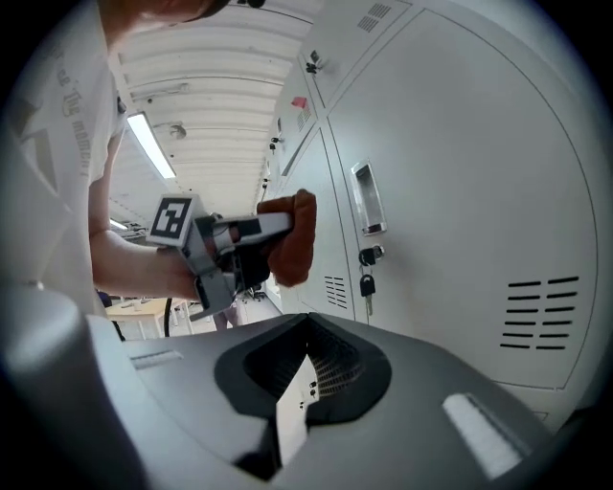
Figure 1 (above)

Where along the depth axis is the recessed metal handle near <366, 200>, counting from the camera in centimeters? 18.7
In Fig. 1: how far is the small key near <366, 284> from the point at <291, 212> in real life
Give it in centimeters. 12.8
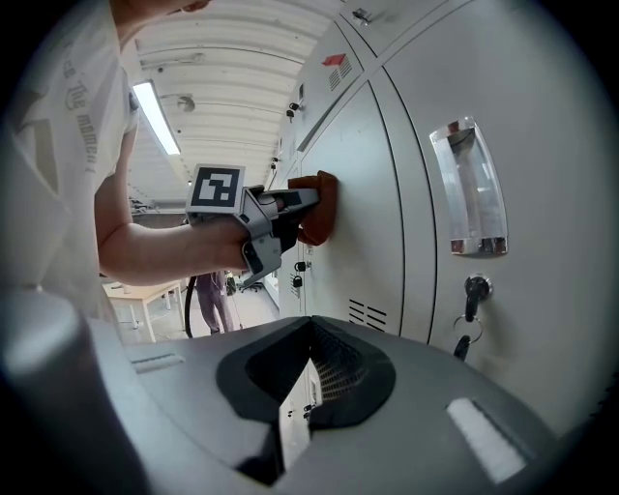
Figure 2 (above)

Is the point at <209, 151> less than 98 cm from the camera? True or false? false
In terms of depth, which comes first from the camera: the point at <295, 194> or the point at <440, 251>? point at <440, 251>
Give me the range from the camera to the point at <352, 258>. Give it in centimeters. 19.4
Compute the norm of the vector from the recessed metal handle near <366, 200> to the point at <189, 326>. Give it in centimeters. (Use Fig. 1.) 244.9
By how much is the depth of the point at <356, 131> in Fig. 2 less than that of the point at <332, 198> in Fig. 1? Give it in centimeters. 8.5
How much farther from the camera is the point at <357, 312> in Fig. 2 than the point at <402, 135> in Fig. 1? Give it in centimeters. 6.2
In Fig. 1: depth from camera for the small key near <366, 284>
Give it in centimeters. 16.1
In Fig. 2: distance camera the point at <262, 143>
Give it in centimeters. 199.1
